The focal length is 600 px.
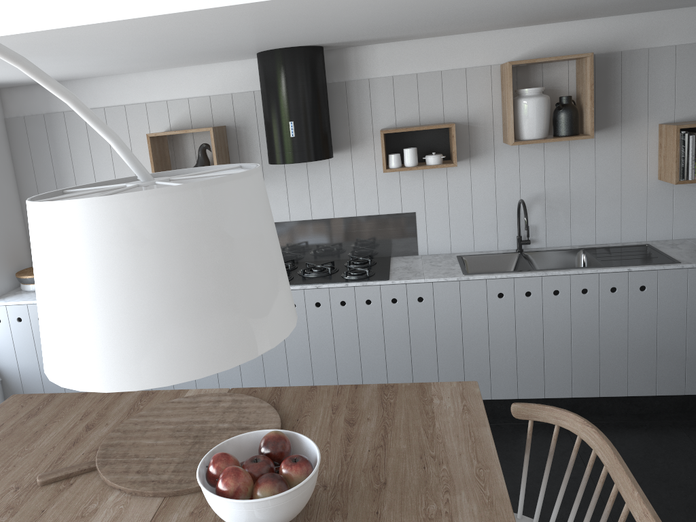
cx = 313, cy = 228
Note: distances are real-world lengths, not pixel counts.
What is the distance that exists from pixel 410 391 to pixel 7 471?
136 cm

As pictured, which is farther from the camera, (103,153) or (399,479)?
(103,153)

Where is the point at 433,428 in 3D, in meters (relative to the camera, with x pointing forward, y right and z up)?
(1.90, 0.38, -0.63)

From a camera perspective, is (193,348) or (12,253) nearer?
(193,348)

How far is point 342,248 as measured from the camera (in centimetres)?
412

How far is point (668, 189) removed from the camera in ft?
12.3

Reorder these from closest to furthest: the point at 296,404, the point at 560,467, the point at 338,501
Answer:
the point at 338,501
the point at 296,404
the point at 560,467

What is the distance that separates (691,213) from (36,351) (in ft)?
14.1

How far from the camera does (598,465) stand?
3.07m

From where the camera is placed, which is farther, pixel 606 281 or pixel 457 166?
pixel 457 166

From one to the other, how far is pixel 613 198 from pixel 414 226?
126 centimetres

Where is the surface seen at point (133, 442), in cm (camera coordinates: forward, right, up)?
(197, -59, -70)

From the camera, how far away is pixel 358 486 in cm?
165

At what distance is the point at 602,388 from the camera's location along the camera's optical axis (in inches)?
137

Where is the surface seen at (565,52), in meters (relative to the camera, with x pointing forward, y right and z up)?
(3.68, 1.54, 1.08)

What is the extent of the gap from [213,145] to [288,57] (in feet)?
2.43

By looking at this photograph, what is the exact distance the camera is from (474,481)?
63.8 inches

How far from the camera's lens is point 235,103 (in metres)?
4.03

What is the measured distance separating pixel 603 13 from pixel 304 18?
6.49ft

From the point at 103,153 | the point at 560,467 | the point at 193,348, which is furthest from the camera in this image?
the point at 103,153

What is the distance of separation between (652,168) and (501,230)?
98cm

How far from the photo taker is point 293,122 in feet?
11.7

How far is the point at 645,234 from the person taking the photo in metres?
3.83
